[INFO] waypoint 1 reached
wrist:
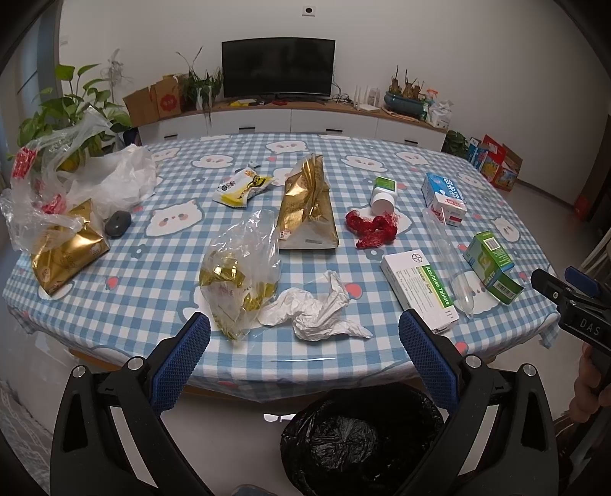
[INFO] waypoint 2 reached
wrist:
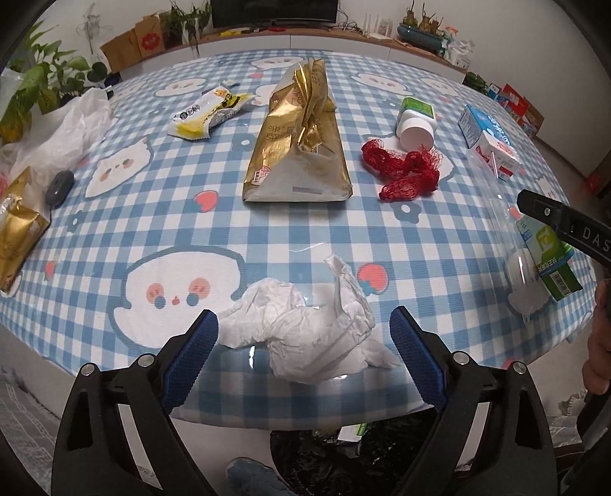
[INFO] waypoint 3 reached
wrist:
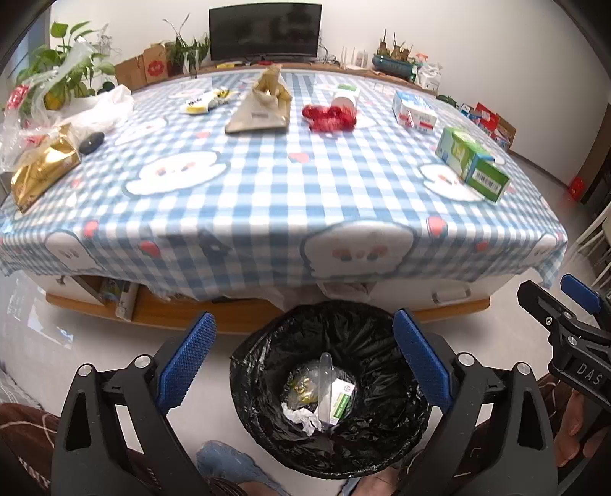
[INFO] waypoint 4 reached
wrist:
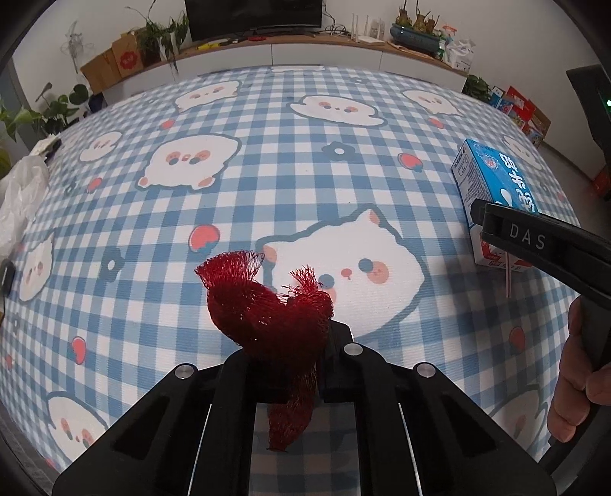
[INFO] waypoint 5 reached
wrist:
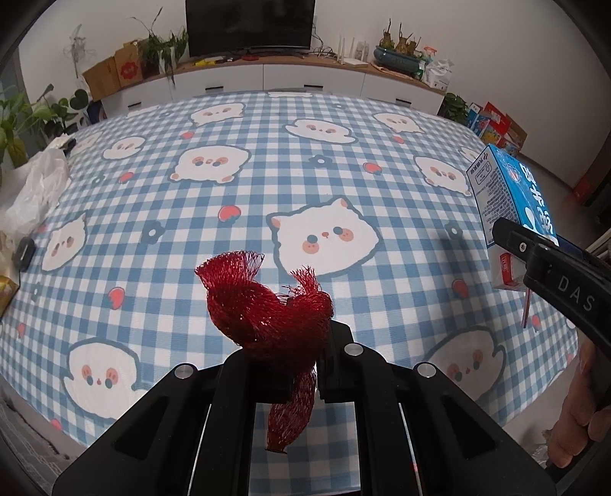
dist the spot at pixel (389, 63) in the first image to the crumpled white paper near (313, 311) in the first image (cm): 179.3
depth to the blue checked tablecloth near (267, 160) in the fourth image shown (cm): 18.9
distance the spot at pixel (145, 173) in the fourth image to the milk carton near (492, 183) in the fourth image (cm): 31.0
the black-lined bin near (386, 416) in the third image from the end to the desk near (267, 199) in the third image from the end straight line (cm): 40.2
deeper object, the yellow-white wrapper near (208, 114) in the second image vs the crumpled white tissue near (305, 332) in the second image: yellow-white wrapper
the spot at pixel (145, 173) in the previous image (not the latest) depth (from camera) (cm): 18.7
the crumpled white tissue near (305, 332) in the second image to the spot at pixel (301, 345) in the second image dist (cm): 0.7
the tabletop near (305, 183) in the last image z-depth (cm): 26.1
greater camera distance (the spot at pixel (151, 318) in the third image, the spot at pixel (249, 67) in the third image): spot at pixel (249, 67) in the third image
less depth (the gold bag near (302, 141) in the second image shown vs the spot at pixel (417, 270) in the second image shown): gold bag near (302, 141) in the second image shown
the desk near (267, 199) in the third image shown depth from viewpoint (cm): 19.7
